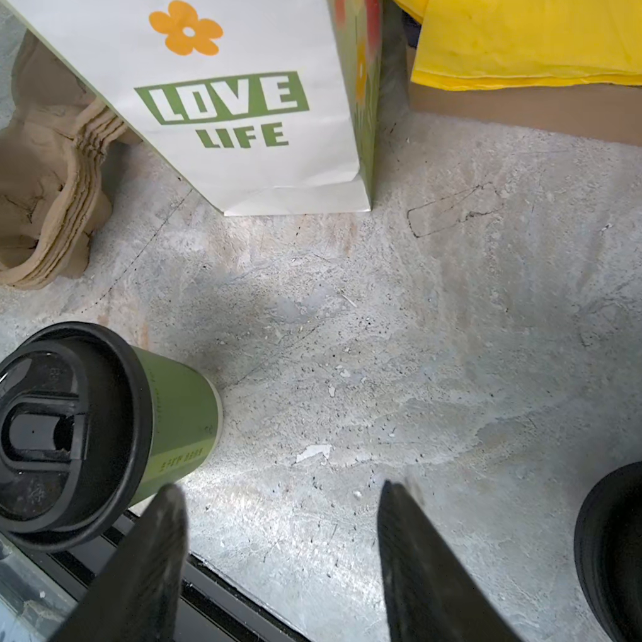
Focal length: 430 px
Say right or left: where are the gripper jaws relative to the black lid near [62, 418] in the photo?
right
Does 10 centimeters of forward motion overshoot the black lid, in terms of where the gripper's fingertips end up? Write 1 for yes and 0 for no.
1
